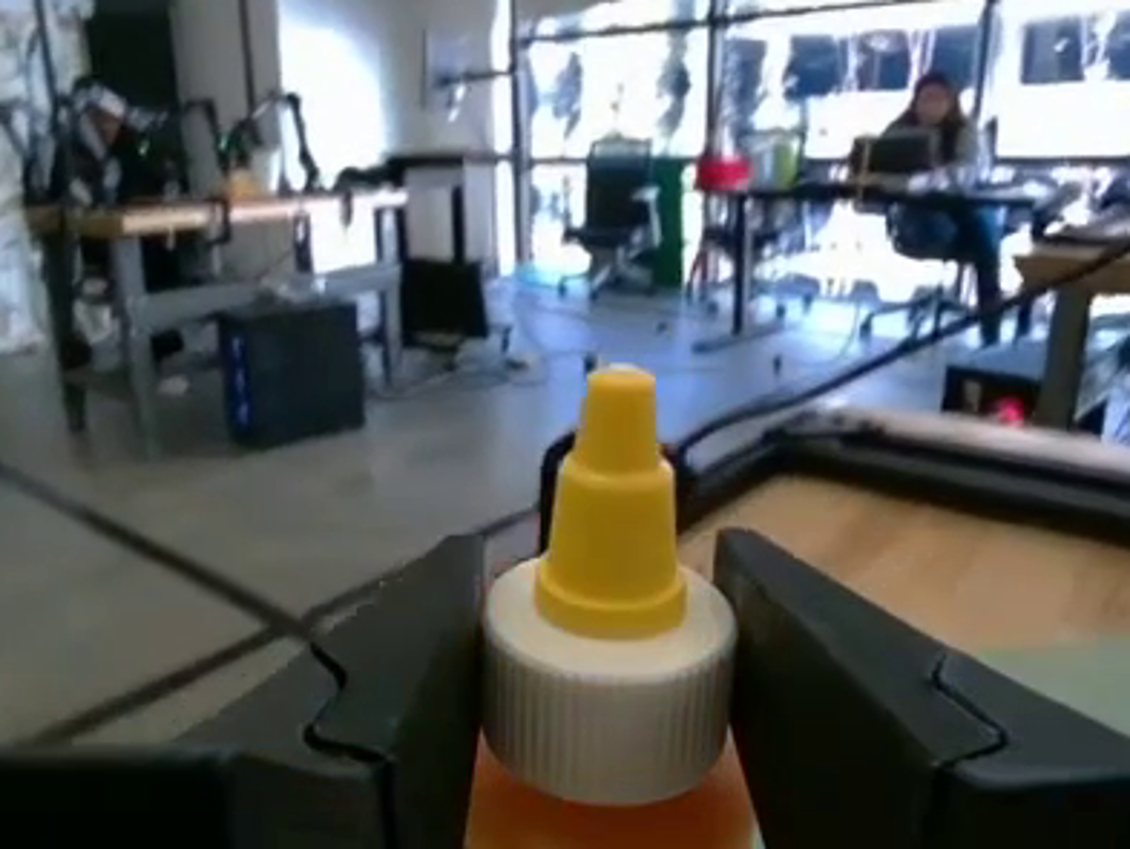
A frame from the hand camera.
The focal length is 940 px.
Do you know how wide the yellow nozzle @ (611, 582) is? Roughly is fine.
0.01 meters
